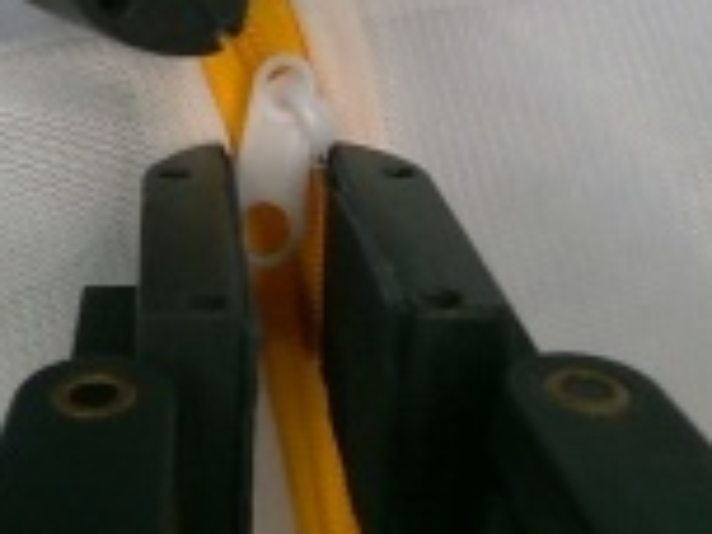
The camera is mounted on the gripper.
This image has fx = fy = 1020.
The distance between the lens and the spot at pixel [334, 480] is 10.6 centimeters.
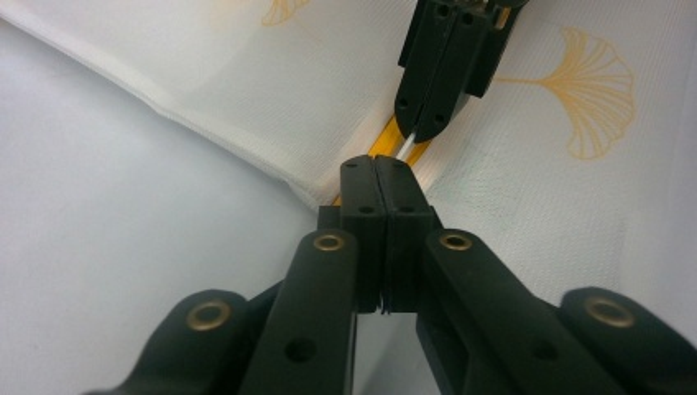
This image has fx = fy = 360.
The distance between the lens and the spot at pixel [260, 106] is 13.5 centimeters.
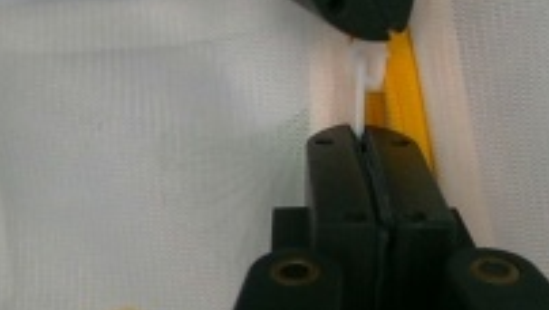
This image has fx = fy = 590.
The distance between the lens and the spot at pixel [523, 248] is 11.0 centimeters.
